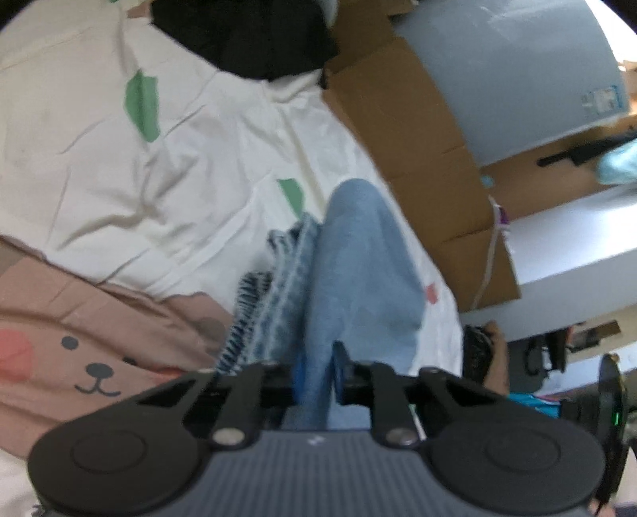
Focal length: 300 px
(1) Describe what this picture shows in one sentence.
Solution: A black gripper is at a folded piece of blue fabric on a white sheet with green shapes, beside a brown cloth with an animal face and an open cardboard box.
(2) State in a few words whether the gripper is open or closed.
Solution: Partly open, around blue fabric.
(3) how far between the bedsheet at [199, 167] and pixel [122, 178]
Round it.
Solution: 8 cm
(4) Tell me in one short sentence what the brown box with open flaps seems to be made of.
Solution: It seems to be made of cardboard.
